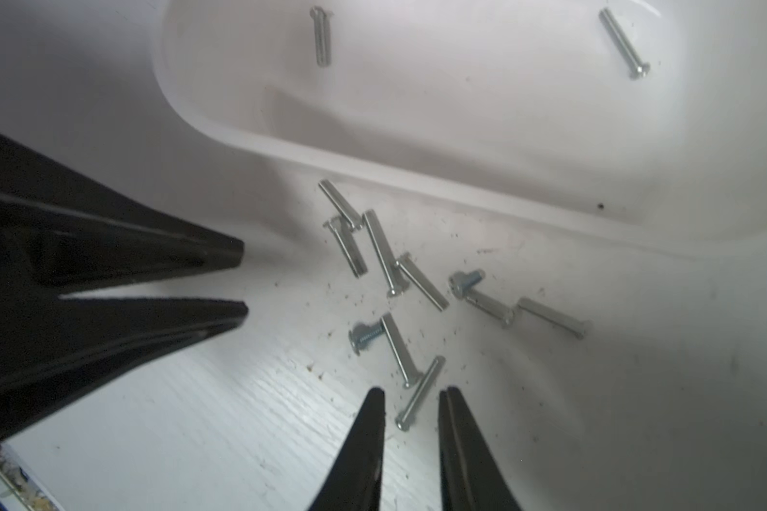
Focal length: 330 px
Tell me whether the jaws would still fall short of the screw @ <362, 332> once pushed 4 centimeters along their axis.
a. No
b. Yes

b.

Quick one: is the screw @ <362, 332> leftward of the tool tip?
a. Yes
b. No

a.

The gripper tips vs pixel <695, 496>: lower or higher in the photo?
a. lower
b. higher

b.

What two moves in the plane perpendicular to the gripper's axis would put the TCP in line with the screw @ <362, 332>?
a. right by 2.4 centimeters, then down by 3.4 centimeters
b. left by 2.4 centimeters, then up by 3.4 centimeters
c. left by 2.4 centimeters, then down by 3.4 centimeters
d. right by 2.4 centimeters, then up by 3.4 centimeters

c.

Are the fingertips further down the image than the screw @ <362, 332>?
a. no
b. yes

b.

